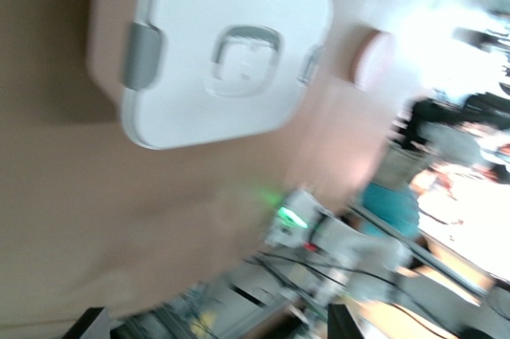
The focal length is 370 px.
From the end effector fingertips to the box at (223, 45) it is 0.347m.
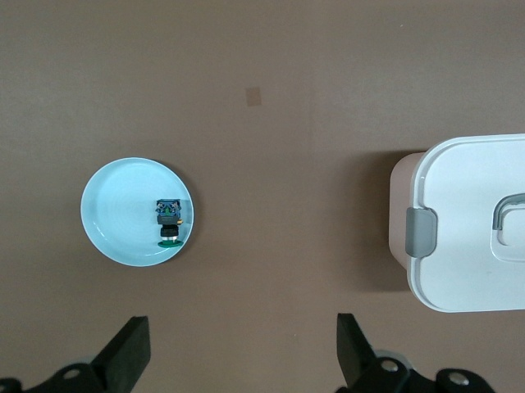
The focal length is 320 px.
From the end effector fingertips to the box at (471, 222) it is 0.363m.
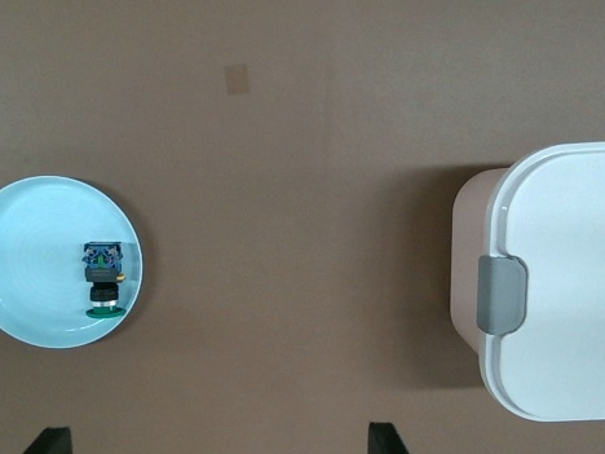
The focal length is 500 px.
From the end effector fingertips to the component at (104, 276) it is 0.378m.
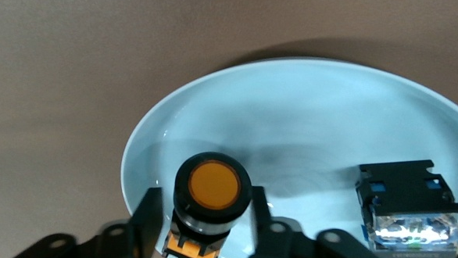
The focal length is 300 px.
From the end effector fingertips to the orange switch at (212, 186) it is 0.040m.
